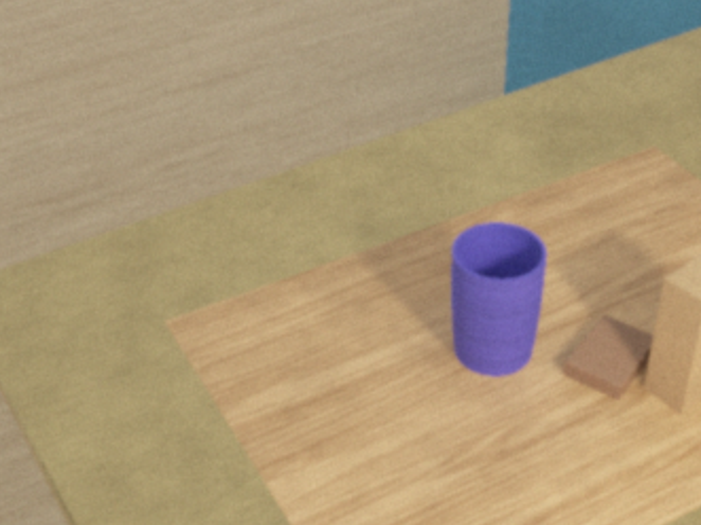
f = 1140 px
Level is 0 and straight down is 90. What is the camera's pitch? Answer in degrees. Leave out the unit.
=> 39
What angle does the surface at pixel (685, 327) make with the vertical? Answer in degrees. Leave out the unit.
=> 0
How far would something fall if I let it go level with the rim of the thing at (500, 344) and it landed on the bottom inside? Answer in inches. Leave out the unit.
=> 4
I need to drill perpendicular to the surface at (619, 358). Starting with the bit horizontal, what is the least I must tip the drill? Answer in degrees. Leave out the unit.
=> 90
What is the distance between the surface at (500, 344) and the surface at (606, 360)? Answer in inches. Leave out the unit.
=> 3
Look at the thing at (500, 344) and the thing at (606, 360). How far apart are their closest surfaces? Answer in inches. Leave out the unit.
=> 1
